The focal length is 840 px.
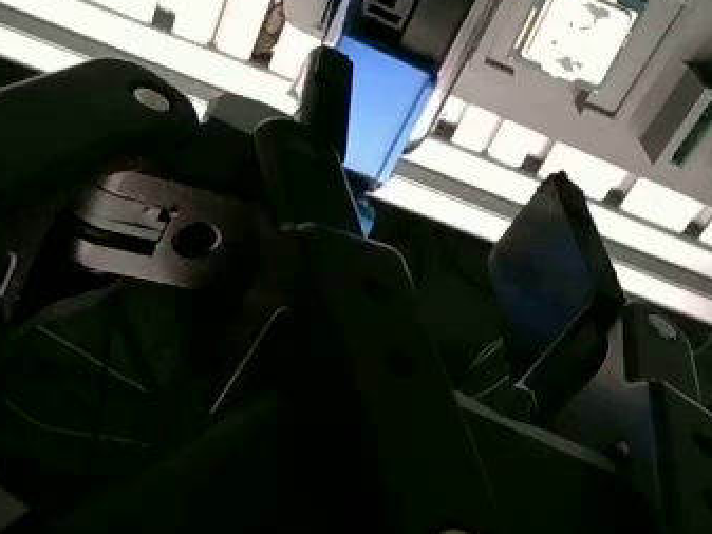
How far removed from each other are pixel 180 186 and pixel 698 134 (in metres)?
0.249

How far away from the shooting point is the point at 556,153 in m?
0.344

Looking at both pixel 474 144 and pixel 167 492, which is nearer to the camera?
pixel 167 492

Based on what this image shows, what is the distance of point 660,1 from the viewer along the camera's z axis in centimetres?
29.0

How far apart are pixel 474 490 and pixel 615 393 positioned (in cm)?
4.0

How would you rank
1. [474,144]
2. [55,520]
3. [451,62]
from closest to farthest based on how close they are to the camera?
[55,520], [451,62], [474,144]

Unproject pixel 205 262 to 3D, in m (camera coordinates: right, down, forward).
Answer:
(-0.019, -0.001, 0.107)

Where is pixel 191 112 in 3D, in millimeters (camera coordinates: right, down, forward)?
(-21, -20, 108)

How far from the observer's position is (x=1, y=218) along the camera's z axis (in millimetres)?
81

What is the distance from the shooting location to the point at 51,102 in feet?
0.319

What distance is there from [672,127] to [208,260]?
0.813 ft

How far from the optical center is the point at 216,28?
324mm

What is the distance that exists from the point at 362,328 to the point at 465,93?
256mm

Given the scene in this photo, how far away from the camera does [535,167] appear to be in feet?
1.154

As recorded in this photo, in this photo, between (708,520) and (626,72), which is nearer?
(708,520)

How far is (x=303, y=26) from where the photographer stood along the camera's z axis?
31.3cm

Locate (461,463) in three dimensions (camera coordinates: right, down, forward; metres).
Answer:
(0.009, 0.017, 0.075)

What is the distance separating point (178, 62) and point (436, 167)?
114 millimetres

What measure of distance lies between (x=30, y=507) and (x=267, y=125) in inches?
2.58

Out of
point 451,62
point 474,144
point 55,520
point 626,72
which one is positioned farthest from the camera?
point 474,144

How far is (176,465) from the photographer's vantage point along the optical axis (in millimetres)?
73

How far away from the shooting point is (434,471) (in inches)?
2.85

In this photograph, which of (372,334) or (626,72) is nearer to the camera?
(372,334)
